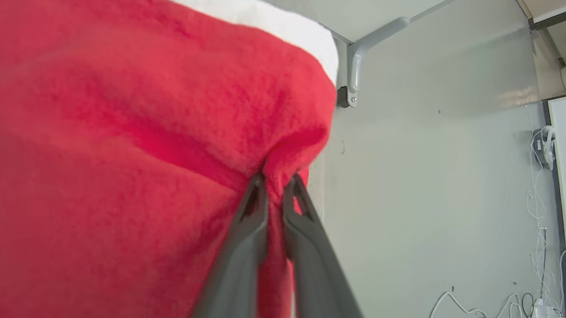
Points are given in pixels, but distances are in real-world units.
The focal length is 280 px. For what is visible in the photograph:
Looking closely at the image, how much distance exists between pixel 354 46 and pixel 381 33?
0.310ft

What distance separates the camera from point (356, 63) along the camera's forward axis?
2.988 feet

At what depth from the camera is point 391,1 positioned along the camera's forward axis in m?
0.719

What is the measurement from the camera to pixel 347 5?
73.6cm

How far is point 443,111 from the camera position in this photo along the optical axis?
1.320 meters

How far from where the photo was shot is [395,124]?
1.062 m

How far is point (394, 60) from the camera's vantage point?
1144mm

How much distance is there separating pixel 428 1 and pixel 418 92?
541mm

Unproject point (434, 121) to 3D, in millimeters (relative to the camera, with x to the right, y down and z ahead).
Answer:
(650, -165, 1253)

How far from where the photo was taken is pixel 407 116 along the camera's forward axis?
44.20 inches

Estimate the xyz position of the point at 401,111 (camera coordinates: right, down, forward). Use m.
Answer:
(0.450, -0.182, 1.101)

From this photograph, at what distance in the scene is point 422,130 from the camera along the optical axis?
46.22 inches

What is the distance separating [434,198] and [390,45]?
0.647 meters

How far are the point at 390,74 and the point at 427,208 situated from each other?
0.536 m

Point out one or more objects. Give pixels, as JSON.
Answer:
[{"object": "red garment", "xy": [71, 153]}]
